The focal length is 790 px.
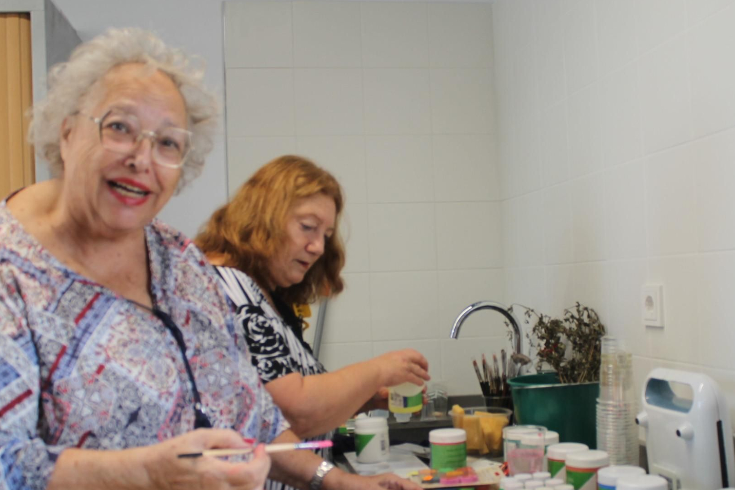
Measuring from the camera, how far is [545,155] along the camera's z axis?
2394 mm

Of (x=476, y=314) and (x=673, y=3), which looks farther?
(x=476, y=314)

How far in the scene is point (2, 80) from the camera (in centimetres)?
226

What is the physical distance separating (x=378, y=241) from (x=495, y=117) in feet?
2.04

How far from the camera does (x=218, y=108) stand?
4.18 feet

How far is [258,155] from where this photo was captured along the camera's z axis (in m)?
2.78

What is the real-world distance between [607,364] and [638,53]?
0.72m

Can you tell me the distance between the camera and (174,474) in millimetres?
919

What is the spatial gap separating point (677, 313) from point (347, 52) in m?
1.61

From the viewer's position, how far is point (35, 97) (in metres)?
2.24

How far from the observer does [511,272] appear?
2764mm

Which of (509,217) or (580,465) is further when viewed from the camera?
(509,217)

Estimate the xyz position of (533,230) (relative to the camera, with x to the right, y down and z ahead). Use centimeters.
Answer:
(53, -5, 252)

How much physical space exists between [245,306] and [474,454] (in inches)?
29.2

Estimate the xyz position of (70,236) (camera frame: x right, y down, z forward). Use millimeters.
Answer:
(-397, -10, 1077)

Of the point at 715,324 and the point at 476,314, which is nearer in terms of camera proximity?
the point at 715,324

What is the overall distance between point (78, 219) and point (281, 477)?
2.17ft

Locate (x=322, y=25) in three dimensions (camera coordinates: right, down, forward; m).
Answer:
(-0.16, -0.77, 2.83)

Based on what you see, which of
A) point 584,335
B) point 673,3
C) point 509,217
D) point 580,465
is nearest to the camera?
point 580,465

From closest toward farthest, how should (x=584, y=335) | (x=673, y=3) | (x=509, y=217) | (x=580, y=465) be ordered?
(x=580, y=465), (x=673, y=3), (x=584, y=335), (x=509, y=217)

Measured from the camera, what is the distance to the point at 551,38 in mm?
2330

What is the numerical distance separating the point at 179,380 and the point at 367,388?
0.58 metres

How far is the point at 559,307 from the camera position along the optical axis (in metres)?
2.30
